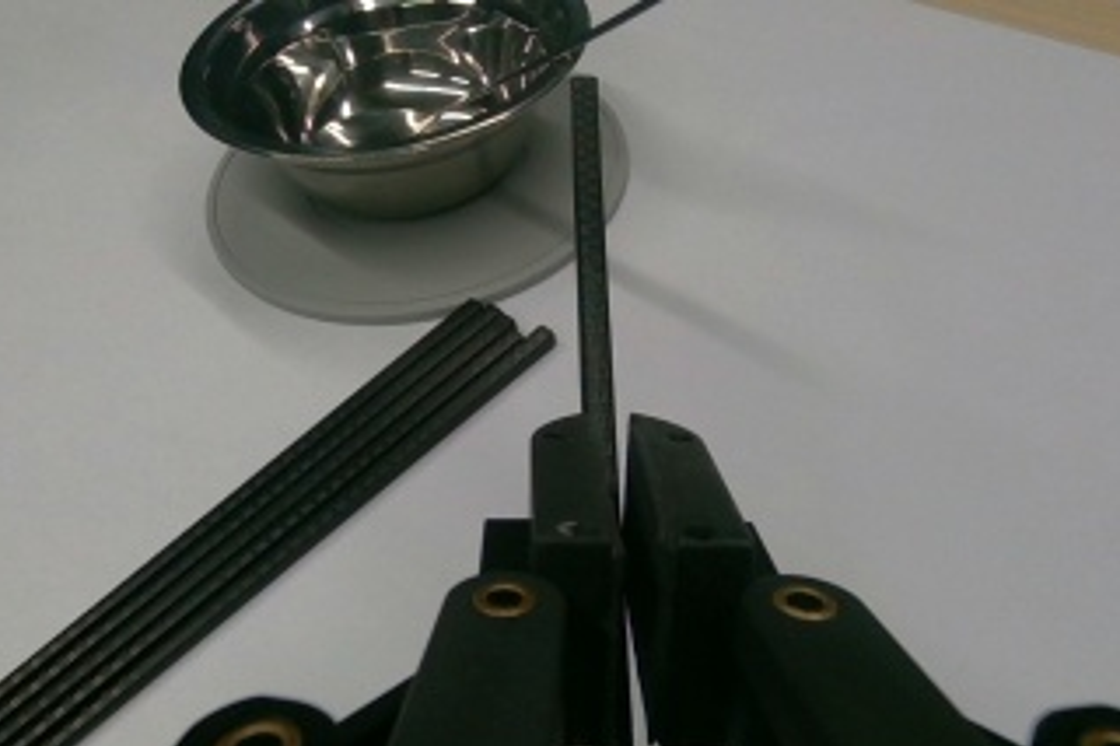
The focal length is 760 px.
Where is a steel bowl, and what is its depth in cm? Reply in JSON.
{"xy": [379, 89], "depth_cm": 29.9}
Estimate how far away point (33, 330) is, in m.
0.257
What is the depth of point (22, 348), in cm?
25.2
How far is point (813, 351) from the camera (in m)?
0.226
